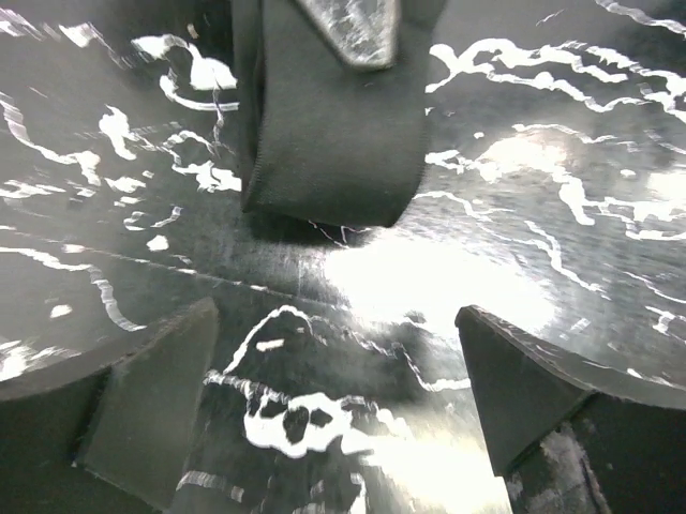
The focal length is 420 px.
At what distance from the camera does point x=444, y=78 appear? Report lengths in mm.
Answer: About 195 mm
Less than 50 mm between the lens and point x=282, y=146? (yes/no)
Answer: No
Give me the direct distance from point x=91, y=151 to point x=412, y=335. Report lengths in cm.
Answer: About 16.1 cm
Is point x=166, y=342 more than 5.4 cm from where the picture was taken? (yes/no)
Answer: Yes
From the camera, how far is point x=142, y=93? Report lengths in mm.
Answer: About 185 mm
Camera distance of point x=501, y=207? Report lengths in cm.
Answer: About 19.1 cm
